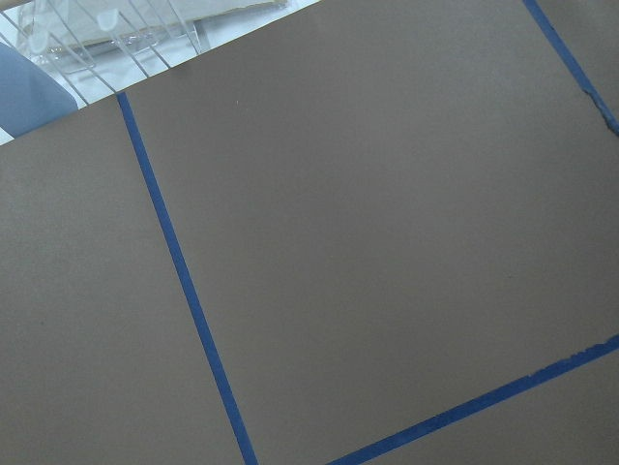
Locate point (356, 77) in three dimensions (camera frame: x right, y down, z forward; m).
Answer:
(0.045, -0.153, 0.435)

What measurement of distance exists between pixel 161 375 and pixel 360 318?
181mm

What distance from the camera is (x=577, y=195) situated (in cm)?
38.7

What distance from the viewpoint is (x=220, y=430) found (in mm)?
378

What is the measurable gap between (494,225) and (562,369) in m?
0.13

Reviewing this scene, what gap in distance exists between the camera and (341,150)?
42.0 cm

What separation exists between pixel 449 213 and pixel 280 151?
6.52 inches

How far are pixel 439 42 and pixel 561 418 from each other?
1.137 feet

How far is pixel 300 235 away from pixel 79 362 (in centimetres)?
22.9

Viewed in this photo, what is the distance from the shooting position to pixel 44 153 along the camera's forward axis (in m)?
0.46

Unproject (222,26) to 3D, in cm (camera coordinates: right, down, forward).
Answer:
(-10.8, -25.9, 55.8)

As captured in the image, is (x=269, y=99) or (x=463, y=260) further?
(x=269, y=99)

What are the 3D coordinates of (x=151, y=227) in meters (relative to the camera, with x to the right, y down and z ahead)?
(-0.150, -0.008, 0.425)

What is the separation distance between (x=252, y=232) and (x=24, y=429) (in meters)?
0.27

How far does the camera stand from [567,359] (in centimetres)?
36.0

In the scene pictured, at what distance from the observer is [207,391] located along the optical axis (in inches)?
15.21

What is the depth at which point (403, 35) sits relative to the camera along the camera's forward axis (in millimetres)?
438

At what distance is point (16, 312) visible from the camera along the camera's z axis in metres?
0.42

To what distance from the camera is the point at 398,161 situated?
0.41 m

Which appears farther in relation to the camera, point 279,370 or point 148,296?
point 148,296

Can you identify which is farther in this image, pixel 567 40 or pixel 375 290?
pixel 567 40
